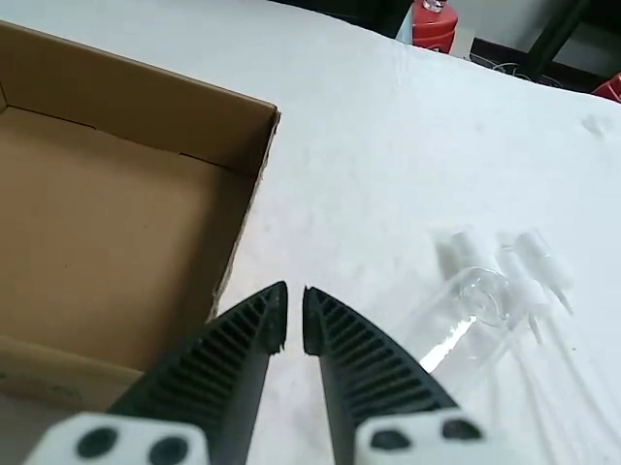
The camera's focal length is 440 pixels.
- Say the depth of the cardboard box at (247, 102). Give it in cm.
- 23.2 centimetres.
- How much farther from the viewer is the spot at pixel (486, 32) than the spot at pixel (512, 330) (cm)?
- 182.1 centimetres.
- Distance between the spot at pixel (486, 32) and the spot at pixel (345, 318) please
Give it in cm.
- 230.0 centimetres.
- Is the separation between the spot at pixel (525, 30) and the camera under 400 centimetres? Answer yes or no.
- Yes.
